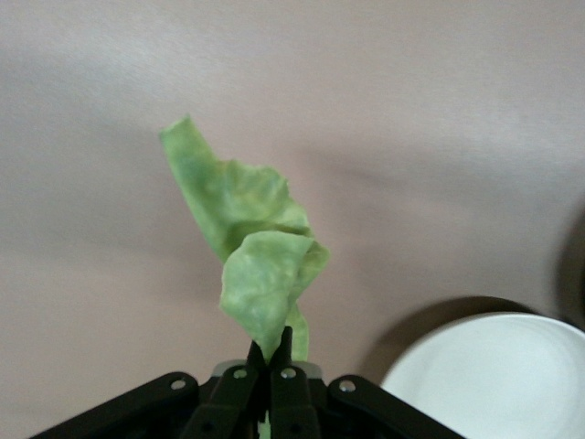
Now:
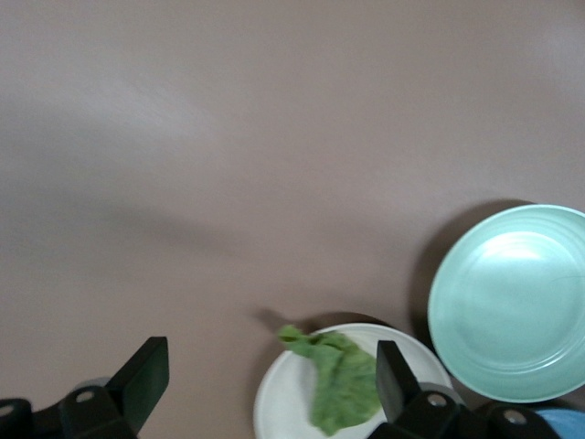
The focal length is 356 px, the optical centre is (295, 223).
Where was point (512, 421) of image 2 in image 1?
on the gripper
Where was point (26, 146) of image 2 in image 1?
[45, 120]
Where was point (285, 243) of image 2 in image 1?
[399, 218]
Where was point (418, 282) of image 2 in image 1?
[572, 253]
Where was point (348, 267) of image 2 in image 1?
[481, 242]
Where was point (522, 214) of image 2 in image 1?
out of view
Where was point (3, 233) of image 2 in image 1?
[39, 236]
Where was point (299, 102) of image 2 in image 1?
[419, 17]
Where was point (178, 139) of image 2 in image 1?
[249, 89]
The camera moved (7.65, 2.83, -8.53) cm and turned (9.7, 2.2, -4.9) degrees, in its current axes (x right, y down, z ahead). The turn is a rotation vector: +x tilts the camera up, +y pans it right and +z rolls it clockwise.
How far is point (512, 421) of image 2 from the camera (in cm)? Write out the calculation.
Match in image 1: it moves with the camera, so can't triangulate
Depth ≈ 9.4 cm
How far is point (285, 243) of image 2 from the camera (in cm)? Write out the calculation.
Match in image 1: (399, 218)
Lens distortion: small
Without the rotation = (399, 218) rotated by (-9.7, -2.2, 4.9) degrees = (383, 287)
Disparity in x = 383 − 285 = 98 px
Pixels from centre = 383 − 295 = 88 px
Depth = (focal length × move right − pixels from centre × move ahead) ÷ disparity = (356 × 7.65 − 88 × (-8.53)) ÷ 98 = (2723.4 − (-750.64)) ÷ 98 = 3474.04 ÷ 98 = 35.4 cm
